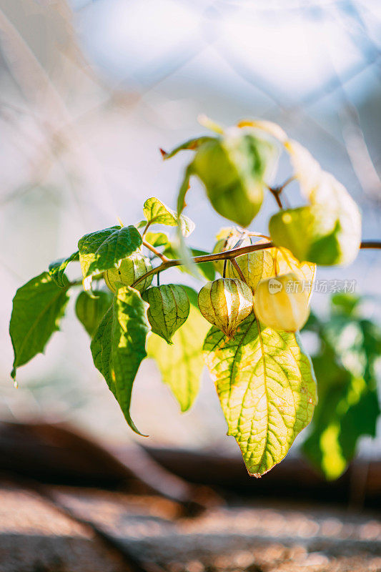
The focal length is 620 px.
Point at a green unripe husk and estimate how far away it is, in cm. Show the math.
Location: (166, 309)
Edges: (166, 284), (166, 341)
Size in pixels = 341 - 284 = 57 px
Actual size: about 2.6 cm
Depth = focal length * actual size / size in pixels = 620 * 2.6 / 57 = 28.3 cm
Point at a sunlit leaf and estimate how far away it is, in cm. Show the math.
Location: (35, 317)
Edges: (13, 377), (50, 275)
Size in pixels = sqrt((50 - 13)^2 + (377 - 275)^2) = 109 px
Actual size: about 5.5 cm
Depth = focal length * actual size / size in pixels = 620 * 5.5 / 109 = 31.3 cm
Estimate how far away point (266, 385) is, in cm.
27.8
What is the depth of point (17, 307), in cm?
31.0
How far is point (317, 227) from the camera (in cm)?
21.6
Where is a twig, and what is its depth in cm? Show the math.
Location: (205, 259)
Edges: (132, 284), (272, 244)
Size in pixels = sqrt((272 - 132)^2 + (284 - 244)^2) = 146 px
Actual size: about 6.1 cm
Depth = focal length * actual size / size in pixels = 620 * 6.1 / 146 = 25.9 cm
